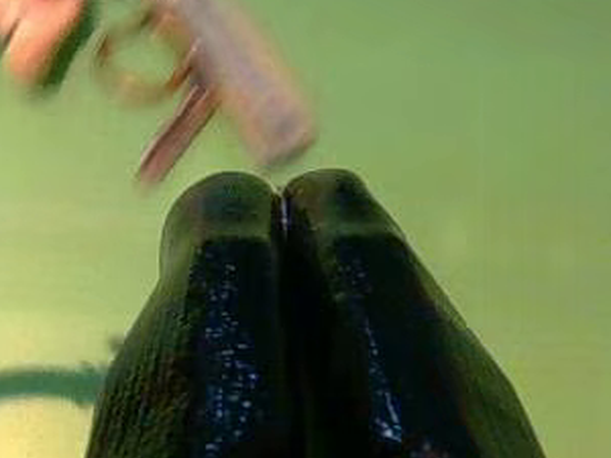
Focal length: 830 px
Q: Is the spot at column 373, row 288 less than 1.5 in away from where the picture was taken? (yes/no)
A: no
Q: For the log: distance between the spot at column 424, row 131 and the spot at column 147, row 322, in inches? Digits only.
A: 5.2
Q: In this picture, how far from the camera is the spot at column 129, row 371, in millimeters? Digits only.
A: 69
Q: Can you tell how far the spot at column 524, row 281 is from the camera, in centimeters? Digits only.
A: 18.5
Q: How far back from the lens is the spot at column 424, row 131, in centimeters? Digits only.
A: 19.5
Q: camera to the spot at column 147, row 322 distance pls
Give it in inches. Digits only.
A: 2.9
